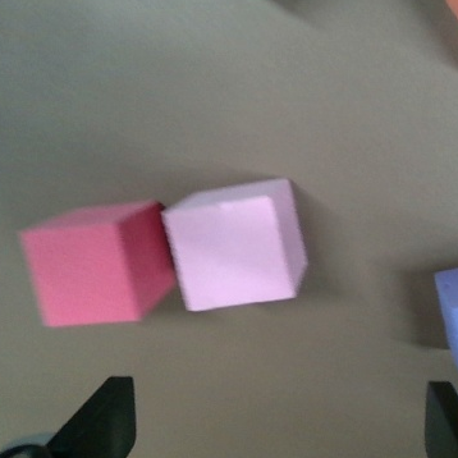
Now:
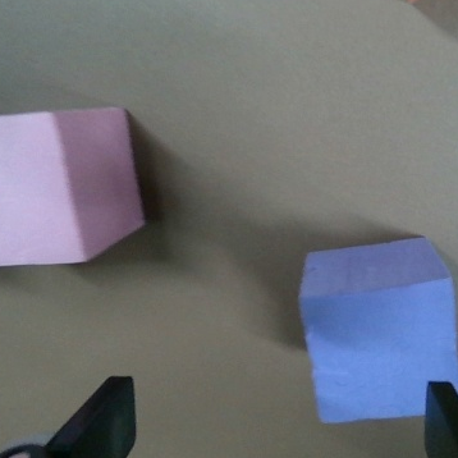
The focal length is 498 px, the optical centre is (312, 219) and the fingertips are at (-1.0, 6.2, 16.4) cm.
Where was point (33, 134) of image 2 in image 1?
[256, 213]
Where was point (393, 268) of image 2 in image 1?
out of view
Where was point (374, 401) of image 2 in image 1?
out of view
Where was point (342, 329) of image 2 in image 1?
out of view
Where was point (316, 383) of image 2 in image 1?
out of view
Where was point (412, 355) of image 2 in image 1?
out of view
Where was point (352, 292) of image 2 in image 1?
out of view
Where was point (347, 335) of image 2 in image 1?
out of view
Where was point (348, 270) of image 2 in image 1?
out of view
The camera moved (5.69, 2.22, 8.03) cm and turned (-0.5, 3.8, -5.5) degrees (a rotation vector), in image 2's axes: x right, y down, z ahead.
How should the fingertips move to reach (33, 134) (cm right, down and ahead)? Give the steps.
In image 1: (256, 213)
Lens distortion: small
Without the rotation = (256, 213) rotated by (0.5, -3.8, 5.5) degrees = (223, 202)
Disparity in x = 223 - 33 = 190 px
Pixels from centre = 223 - 312 = -89 px
Depth = (focal length · move right - pixels from centre · move ahead) / disparity = (498 · 5.69 - (-89) · 8.03) / 190 = (2833.62 - (-714.67)) / 190 = 3548.29 / 190 = 18.7 cm
Right of the camera = (x - centre x) · depth / focal length = (33 - 312) · 18.7 / 498 = -10.5 cm
Down from the camera = (y - centre y) · depth / focal length = (134 - 219) · 18.7 / 498 = -3.2 cm
From the fingertips = (right, down, depth) - fingertips = (-10.5, -3.2, 18.7) - (-1.0, 6.2, 16.4) = (-9.5, -9.4, 2.3) cm
Would closing now pinch that exact spot? no
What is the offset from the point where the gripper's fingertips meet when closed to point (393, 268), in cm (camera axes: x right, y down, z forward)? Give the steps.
In image 1: out of view, so can't triangulate
Estimated depth ≈ 20.6 cm
Right of the camera = (x - centre x) · depth / focal length = (393 - 312) · 20.6 / 498 = 3.4 cm
Down from the camera = (y - centre y) · depth / focal length = (268 - 219) · 20.6 / 498 = 2.0 cm
From the fingertips = (right, down, depth) - fingertips = (3.4, 2.0, 20.6) - (-1.0, 6.2, 16.4) = (4.4, -4.2, 4.2) cm
Would closing now pinch that exact spot? no
